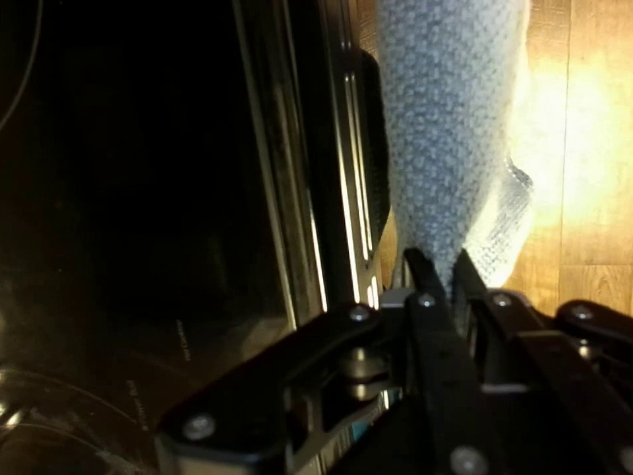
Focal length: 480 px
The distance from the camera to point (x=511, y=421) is 0.09 metres.
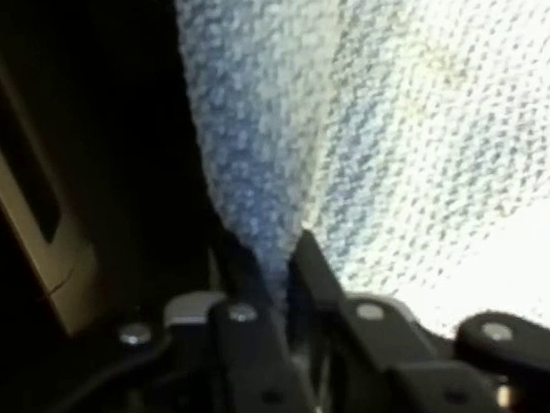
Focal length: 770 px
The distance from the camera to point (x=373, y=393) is 0.12 metres.
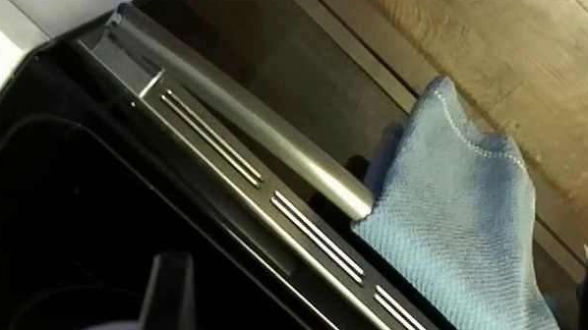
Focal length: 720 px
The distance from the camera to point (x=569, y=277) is 1.09 metres.
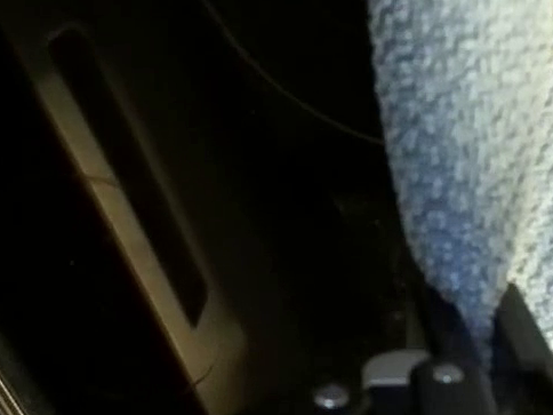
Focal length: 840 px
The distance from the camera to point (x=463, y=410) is 0.11 metres.
